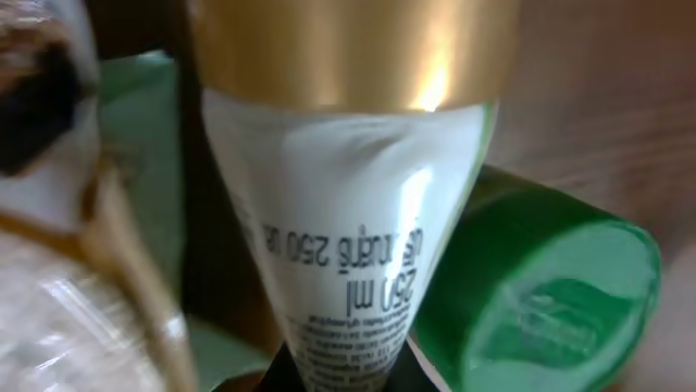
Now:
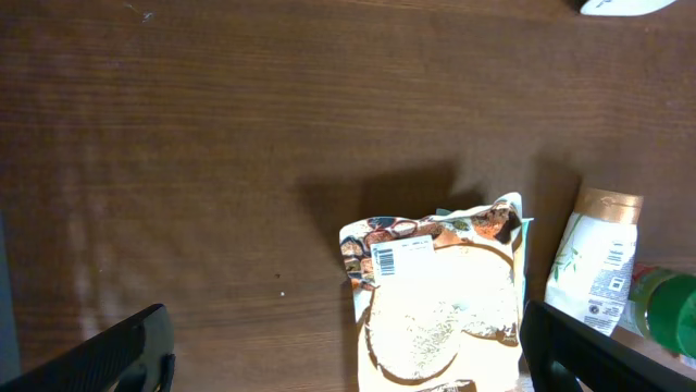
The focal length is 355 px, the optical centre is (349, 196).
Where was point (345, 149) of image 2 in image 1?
out of view
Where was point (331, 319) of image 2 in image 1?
out of view
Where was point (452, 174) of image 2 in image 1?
out of view
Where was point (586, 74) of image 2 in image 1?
out of view
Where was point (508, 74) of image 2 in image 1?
out of view
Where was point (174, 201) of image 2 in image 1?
out of view
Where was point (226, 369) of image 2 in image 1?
out of view
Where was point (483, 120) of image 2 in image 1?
out of view
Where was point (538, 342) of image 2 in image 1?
on the gripper
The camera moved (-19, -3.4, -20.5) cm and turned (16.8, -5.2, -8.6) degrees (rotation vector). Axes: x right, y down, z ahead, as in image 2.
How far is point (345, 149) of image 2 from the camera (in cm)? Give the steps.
Same point in image 1: out of view, so can't triangulate
Depth by eye ~ 30.4 cm
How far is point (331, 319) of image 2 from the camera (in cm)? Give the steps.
Same point in image 1: out of view, so can't triangulate
Depth by eye ~ 31.4 cm
